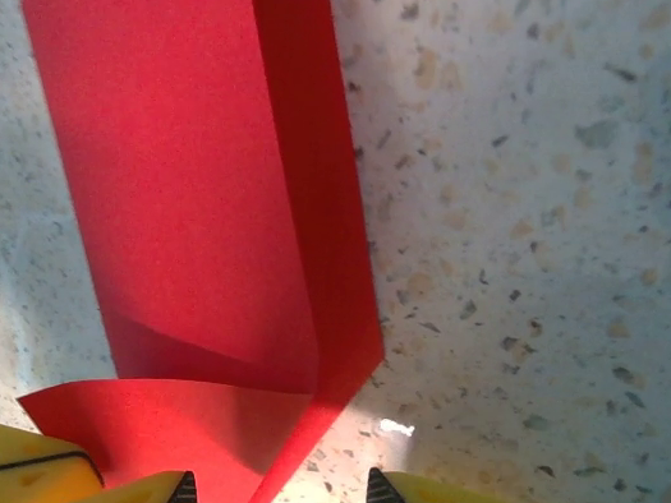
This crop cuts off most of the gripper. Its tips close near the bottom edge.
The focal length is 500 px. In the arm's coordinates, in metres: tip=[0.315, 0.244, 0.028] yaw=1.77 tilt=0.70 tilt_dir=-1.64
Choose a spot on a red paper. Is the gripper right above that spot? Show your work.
Red paper: at (198, 110)
Where the gripper would land: (339, 451)
Gap right in the image ≈ -0.033 m
Gap up in the image ≈ 0.070 m
Image right, in the arm's axes = (cos(yaw), sin(yaw)) = (cos(1.77), sin(1.77)) = (-0.198, 0.980)
Image up, in the arm's axes = (-sin(yaw), cos(yaw)) = (-0.980, -0.198)
Move = gap right · image right + gap up · image up = -0.033 · (-0.198, 0.980) + 0.070 · (-0.980, -0.198) = (-0.062, -0.046) m
Goal = tip + move = (0.315, 0.244) + (-0.062, -0.046) = (0.253, 0.198) m
Distance to move = √((-0.062)² + (-0.046)²) = 0.077 m
Lined up (within 0.02 m)? 0.077 ≥ 0.02, so no
